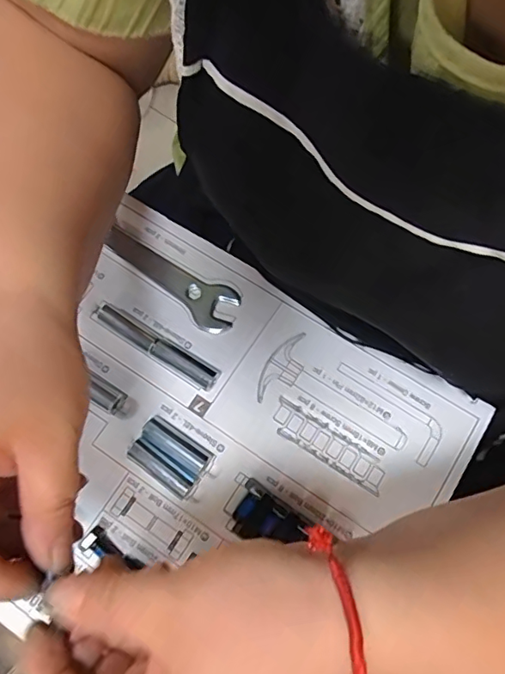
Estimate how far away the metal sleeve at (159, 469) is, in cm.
34.0
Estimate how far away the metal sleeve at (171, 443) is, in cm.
34.4
